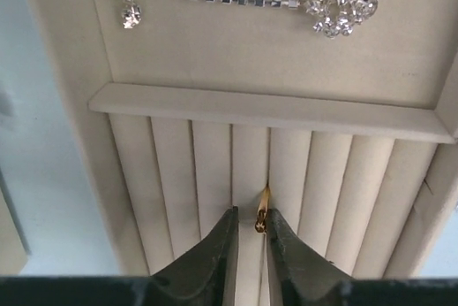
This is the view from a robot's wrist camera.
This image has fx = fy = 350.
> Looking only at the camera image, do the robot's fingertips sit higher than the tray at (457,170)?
Nope
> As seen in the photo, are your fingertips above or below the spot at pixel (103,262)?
Above
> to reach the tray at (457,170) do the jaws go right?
Yep
